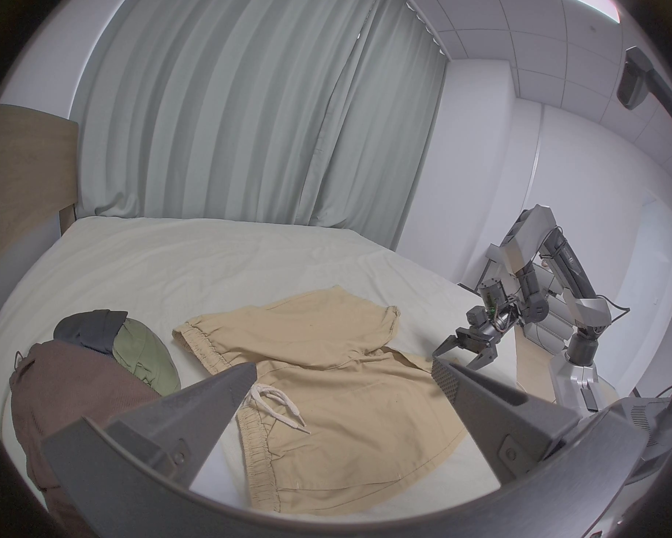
Query: Depth to the spot at (436,183), please. I need it in cm. No need to be exact.
Result: 191
Query: the depth at the spot at (188,225) in cm? No need to be exact.
Result: 79
Query: The spot at (373,146) is how far from the spot at (191,125) in cm? No need to be exact.
Result: 134
Query: Depth to the spot at (373,146), please. I need it in cm. No need to be exact.
Result: 144
Query: Is the spot at (191,125) more than 200 centimeters from where the picture was taken?
Result: No.
Query: distance camera the spot at (211,199)
I need it in cm. No need to be exact.
Result: 95
